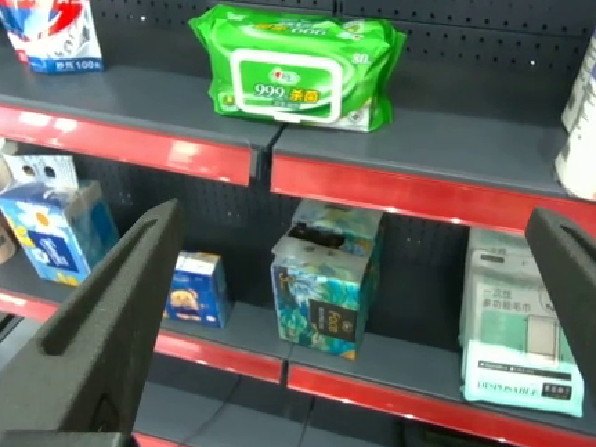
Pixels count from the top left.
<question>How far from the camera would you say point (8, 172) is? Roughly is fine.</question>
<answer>771 mm</answer>
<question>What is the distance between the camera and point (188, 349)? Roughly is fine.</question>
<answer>732 mm</answer>
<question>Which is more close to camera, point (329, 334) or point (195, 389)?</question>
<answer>Point (329, 334)</answer>
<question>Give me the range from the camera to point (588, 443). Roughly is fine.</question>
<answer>614 mm</answer>
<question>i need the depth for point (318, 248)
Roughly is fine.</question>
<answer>629 mm</answer>
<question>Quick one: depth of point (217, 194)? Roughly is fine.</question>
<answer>873 mm</answer>
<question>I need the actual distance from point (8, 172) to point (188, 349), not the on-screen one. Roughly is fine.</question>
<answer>416 mm</answer>
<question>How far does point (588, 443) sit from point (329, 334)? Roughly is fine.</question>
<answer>404 mm</answer>
